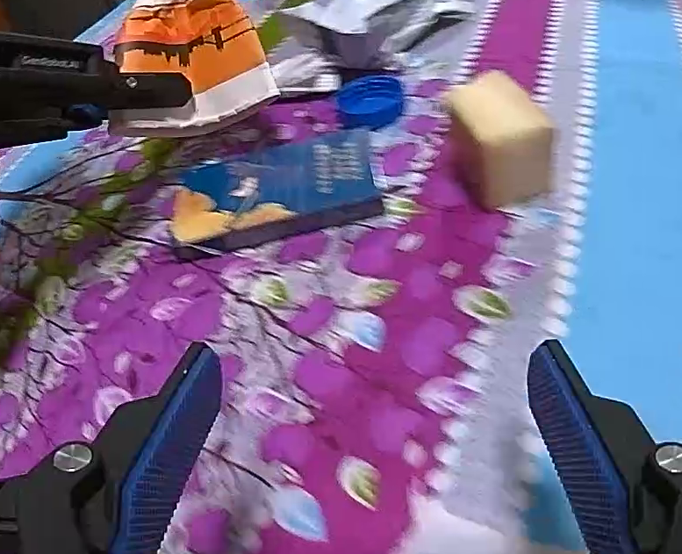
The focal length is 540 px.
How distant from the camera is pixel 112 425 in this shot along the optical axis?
9.2cm

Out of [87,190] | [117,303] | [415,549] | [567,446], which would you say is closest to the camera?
[567,446]

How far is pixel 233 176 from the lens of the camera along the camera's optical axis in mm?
254

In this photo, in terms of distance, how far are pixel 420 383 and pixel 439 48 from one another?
0.234 m

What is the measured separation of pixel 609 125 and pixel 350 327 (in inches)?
6.32

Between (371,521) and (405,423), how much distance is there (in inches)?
1.33

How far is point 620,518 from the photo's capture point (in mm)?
69

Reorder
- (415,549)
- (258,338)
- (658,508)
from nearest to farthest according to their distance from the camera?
(658,508) → (415,549) → (258,338)

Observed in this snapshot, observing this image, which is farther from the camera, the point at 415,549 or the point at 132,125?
the point at 132,125

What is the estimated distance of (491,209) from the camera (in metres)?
0.216

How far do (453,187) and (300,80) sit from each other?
0.415 ft

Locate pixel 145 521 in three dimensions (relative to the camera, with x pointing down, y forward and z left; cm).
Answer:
(4.1, 7.9, 3.3)

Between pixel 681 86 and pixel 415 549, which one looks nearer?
pixel 415 549

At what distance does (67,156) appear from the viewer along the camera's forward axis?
35.3 cm

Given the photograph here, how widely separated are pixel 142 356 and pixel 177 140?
0.163 m

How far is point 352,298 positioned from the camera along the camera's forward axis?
20.5 centimetres

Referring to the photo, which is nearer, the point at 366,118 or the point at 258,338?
the point at 258,338

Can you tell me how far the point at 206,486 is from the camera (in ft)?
0.548

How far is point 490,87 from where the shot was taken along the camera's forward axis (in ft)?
0.677

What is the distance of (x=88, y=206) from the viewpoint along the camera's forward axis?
0.299m

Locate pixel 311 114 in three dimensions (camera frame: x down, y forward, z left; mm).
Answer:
(-93, 300, 18)

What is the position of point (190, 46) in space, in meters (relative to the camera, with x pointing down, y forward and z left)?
(-0.119, 0.259, 0.082)

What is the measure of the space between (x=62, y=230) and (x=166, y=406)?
0.236 m
